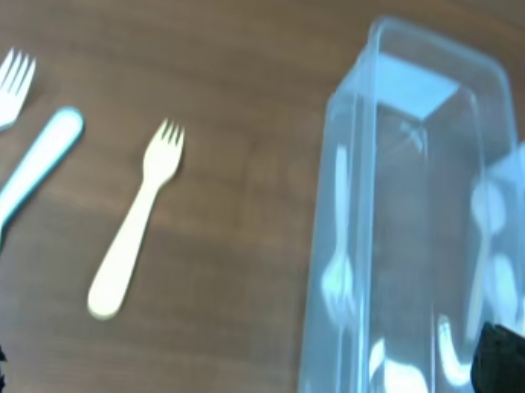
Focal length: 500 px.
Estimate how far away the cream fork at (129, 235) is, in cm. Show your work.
Actual size ≈ 16.3 cm
Endpoints: (97, 317), (175, 125)
Size in pixels = √((175 − 97)² + (317 − 125)²) = 207 px
Depth = focal length × actual size / size in pixels = 500 × 16.3 / 207 = 39.4 cm
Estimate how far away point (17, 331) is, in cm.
31.1
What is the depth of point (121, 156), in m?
0.385
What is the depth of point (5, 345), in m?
0.306
